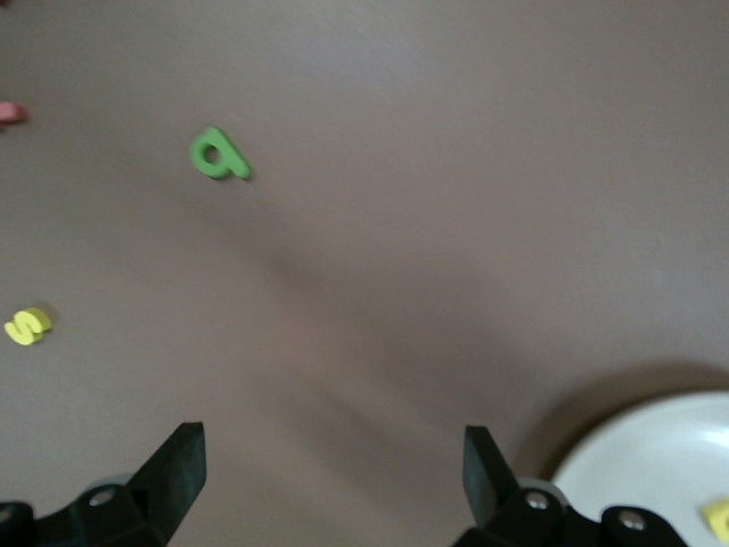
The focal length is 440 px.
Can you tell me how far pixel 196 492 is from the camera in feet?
0.47

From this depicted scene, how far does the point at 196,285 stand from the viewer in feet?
0.92

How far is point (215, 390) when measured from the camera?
296mm

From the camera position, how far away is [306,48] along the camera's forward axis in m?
0.24

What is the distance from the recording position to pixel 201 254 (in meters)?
0.28

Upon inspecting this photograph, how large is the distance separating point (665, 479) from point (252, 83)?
1.156ft

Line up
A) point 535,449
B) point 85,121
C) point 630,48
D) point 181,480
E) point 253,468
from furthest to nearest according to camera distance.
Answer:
point 253,468, point 535,449, point 85,121, point 630,48, point 181,480

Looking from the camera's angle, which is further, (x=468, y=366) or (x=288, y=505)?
(x=288, y=505)

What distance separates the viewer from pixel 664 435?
27.1 centimetres

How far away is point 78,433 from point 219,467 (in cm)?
10.5

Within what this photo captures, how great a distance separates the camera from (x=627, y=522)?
0.09 m

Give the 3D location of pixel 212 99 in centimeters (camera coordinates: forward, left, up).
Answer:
(25.3, 8.9, 10.1)

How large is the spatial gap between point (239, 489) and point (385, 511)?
0.343ft

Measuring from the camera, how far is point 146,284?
0.28m

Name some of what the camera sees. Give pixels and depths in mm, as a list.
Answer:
- beige plate (649, 457): 276 mm

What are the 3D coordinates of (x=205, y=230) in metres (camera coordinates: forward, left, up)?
(0.271, 0.100, 0.027)

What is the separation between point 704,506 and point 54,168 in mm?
464

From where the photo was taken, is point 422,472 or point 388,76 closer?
point 388,76
